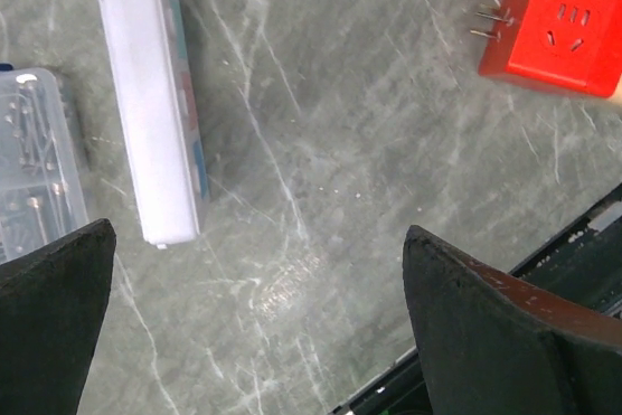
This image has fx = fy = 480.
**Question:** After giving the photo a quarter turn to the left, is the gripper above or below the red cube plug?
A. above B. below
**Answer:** B

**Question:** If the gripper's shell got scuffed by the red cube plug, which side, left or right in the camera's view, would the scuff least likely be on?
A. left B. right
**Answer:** A

